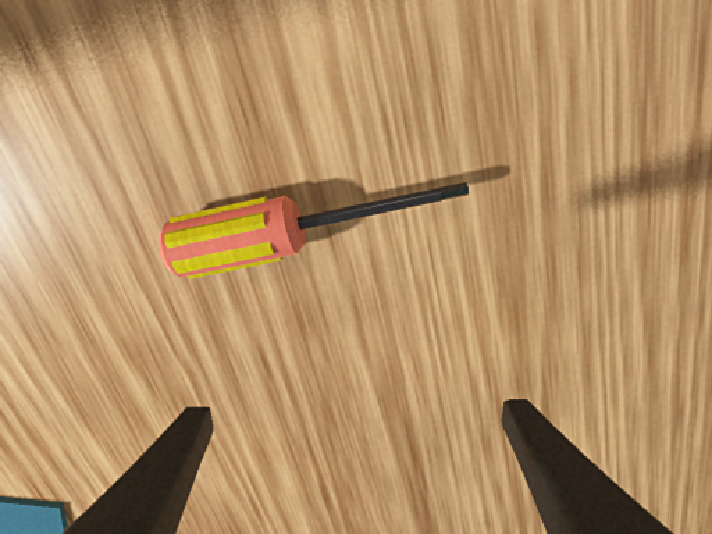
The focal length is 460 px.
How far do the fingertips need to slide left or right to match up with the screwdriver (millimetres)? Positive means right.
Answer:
-33
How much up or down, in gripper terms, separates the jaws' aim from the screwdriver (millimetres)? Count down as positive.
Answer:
-24
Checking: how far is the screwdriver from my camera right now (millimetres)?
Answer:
168
